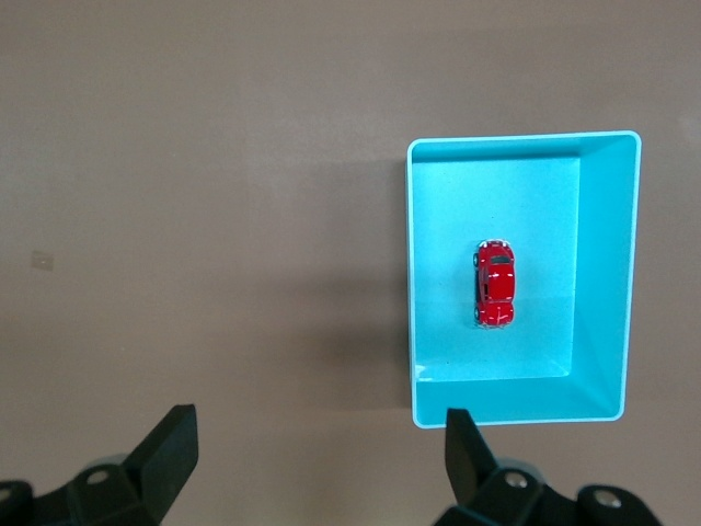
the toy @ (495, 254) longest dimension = 0.108 m
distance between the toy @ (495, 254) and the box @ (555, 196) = 0.114 m
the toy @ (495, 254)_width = 0.043 m
